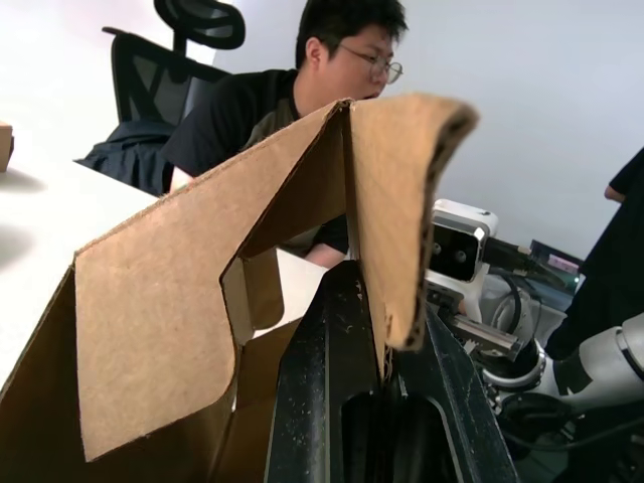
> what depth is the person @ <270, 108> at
In this image, the depth of the person @ <270, 108> is roughly 88 centimetres.
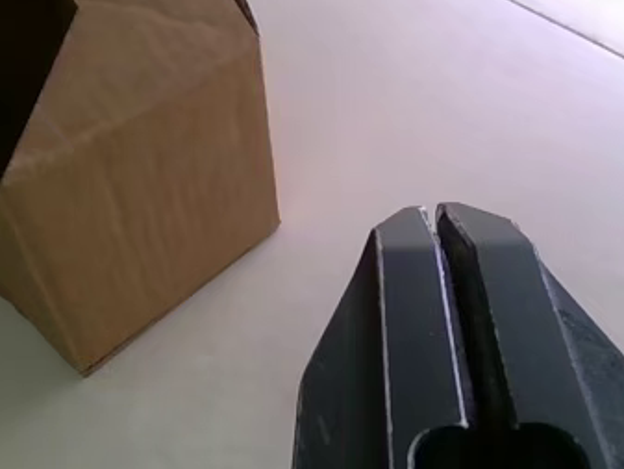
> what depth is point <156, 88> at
In this image, the depth of point <156, 88> is roughly 15 centimetres.
